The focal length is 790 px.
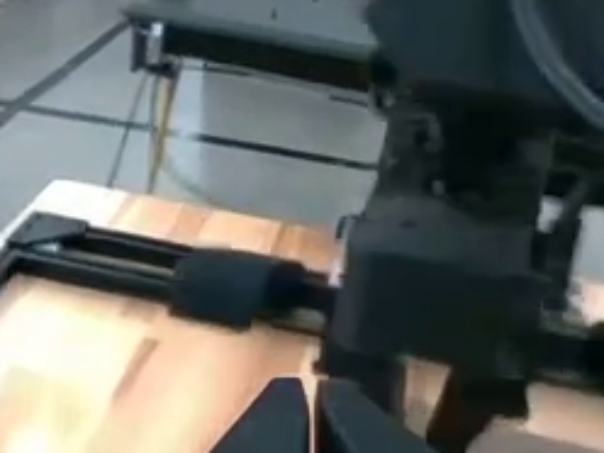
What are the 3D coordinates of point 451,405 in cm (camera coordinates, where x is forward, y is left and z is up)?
(26.3, -4.9, -6.0)

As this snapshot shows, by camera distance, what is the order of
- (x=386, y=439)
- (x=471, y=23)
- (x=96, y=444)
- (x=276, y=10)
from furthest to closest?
(x=276, y=10)
(x=96, y=444)
(x=471, y=23)
(x=386, y=439)

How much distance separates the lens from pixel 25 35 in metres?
3.743

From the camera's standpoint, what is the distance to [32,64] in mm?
3444

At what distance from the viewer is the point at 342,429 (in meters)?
0.088

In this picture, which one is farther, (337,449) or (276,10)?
(276,10)

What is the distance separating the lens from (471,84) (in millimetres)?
213

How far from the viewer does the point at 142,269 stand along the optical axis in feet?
2.360

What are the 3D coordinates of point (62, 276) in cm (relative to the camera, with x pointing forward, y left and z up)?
(69.7, 21.8, -4.5)

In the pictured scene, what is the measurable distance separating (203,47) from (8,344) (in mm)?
494

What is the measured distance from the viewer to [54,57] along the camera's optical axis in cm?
356.4

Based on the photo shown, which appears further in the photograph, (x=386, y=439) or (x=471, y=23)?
(x=471, y=23)

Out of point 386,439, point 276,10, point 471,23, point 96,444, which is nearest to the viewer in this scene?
point 386,439

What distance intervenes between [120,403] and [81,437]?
4.4cm

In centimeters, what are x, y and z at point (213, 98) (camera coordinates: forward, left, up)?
(340.1, 38.9, 54.4)

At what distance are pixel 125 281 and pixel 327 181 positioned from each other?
85.33 inches

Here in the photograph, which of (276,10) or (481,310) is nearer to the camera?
(481,310)

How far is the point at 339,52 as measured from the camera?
933 millimetres

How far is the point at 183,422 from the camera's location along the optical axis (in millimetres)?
566

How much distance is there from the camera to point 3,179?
254.2cm

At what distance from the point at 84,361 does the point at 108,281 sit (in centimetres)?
10.2

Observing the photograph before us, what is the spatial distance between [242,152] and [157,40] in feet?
6.465
